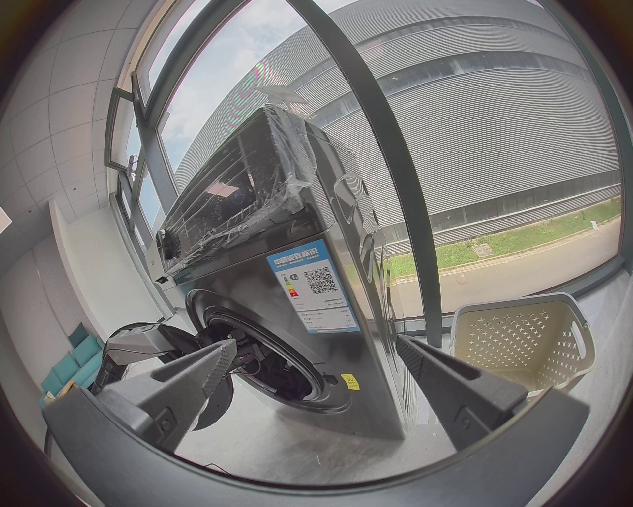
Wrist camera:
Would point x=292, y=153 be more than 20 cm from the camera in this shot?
no

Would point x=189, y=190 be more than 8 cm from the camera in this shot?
yes

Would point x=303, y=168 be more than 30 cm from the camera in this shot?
no

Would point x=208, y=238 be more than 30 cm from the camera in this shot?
no

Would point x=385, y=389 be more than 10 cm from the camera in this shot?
yes

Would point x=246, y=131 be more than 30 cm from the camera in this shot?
no

